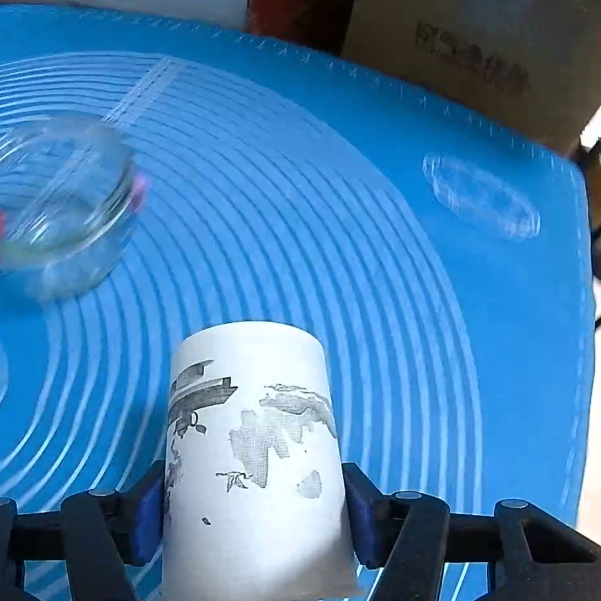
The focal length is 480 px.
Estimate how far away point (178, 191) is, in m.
0.257
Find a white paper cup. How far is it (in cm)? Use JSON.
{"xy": [258, 523], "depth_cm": 10.3}
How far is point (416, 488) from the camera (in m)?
0.208
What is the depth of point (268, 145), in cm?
28.0
